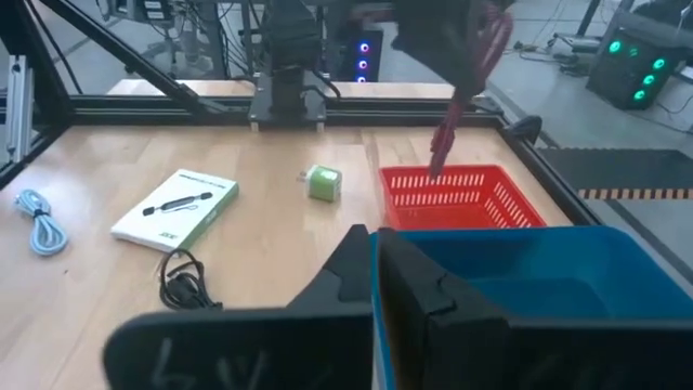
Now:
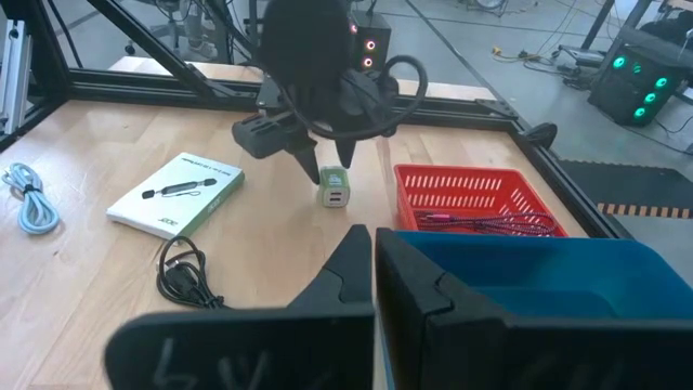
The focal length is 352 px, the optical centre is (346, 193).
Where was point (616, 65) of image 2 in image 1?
[612, 50]
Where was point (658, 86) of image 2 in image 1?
[656, 67]
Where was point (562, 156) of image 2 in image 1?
[562, 144]
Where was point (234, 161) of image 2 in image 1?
[228, 175]
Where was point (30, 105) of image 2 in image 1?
[35, 134]
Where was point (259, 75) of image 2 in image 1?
[250, 88]
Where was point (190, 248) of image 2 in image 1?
[189, 259]
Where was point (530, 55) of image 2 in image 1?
[525, 46]
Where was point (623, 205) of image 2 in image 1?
[627, 189]
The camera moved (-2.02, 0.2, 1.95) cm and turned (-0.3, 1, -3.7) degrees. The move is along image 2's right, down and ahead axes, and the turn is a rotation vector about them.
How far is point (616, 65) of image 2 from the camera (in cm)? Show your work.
Same point in image 1: (612, 50)
Lens distortion: small
Corrected for the turn = (612, 50) rotated by (0.3, -1, 3.7) degrees = (612, 67)
Parallax in x = 612 - 616 = -4 px, too small to triangulate
Depth ≈ 298.7 cm
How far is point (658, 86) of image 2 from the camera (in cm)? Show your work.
Same point in image 1: (656, 67)
Lens distortion: small
Corrected for the turn = (656, 67) rotated by (0.3, -1, 3.7) degrees = (653, 87)
Parallax in x = 653 - 658 = -5 px, too small to triangulate
Depth ≈ 267.6 cm
